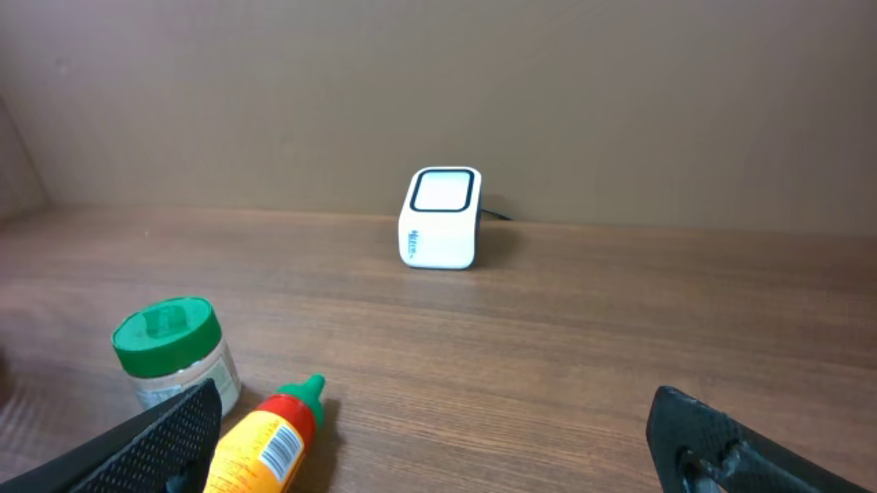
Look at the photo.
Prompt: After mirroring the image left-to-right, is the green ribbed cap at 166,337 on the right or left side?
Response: Right.

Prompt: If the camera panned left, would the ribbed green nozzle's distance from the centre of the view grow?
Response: No.

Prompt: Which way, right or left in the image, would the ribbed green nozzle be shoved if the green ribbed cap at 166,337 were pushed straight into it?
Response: Right.

